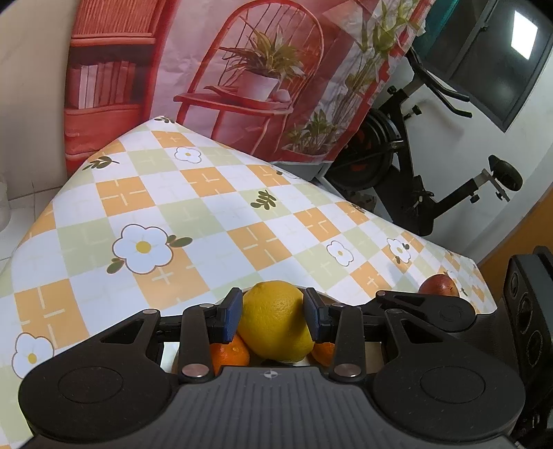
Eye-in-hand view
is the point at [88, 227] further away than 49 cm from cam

no

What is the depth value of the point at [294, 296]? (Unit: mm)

162 mm

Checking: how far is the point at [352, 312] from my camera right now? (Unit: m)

0.098 m

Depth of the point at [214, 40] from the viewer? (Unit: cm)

47.7 cm

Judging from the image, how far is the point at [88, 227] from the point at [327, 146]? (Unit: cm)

113.3 cm

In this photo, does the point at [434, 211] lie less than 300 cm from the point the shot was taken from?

yes

